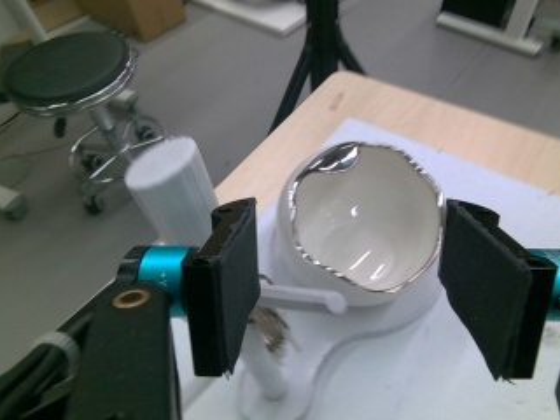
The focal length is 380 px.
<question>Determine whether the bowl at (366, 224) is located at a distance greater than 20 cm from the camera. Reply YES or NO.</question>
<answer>YES.</answer>
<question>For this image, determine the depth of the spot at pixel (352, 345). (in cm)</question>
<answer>31.7</answer>
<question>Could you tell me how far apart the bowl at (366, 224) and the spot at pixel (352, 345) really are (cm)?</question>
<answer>10.5</answer>
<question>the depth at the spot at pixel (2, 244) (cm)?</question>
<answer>128.7</answer>
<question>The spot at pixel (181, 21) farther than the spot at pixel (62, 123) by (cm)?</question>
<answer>105.0</answer>
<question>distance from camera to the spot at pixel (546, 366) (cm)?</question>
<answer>28.6</answer>
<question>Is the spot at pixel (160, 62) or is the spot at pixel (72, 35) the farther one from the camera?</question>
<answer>spot at pixel (160, 62)</answer>
